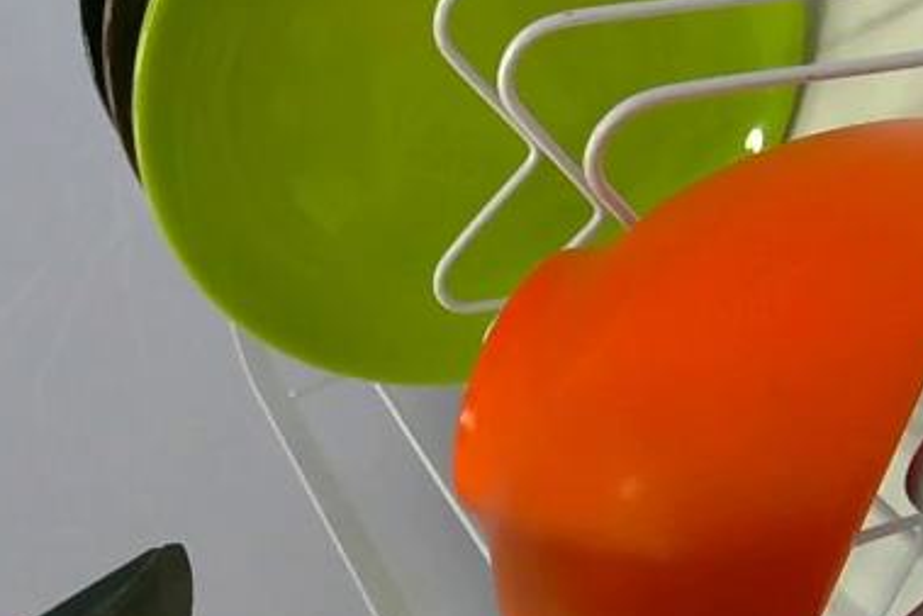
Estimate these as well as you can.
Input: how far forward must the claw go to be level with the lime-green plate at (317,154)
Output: 9.9 centimeters
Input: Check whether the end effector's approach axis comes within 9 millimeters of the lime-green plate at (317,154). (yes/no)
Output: no
